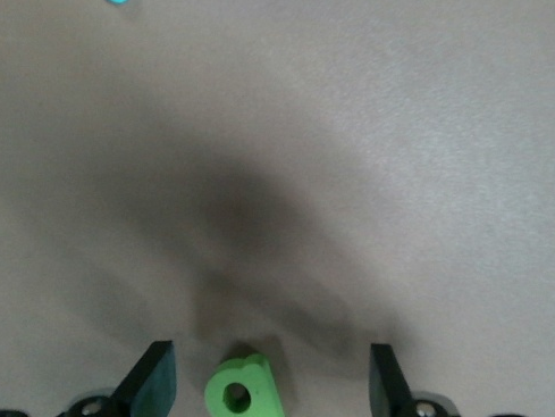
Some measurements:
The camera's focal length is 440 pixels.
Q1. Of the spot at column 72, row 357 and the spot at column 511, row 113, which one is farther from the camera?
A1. the spot at column 72, row 357

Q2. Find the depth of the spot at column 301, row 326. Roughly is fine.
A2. 164 mm

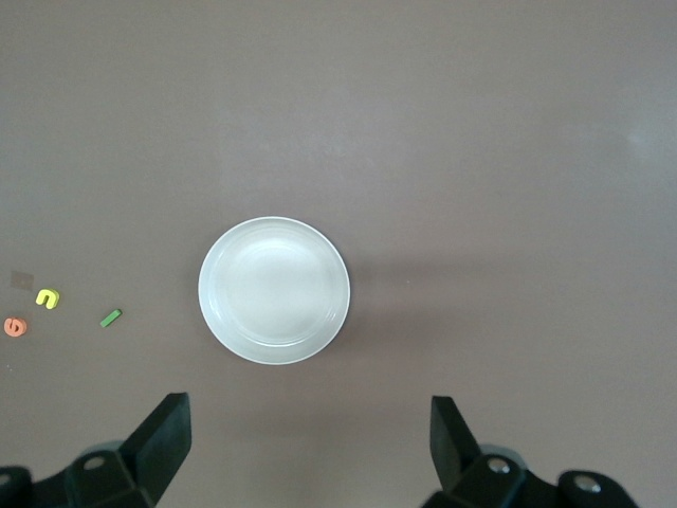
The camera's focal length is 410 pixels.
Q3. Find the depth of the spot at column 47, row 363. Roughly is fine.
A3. 569 mm

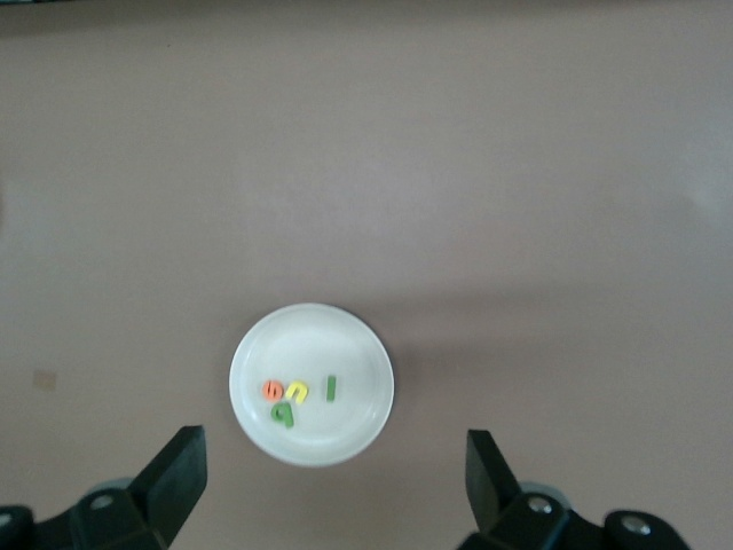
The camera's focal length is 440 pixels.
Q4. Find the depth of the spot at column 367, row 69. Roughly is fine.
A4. 522 mm

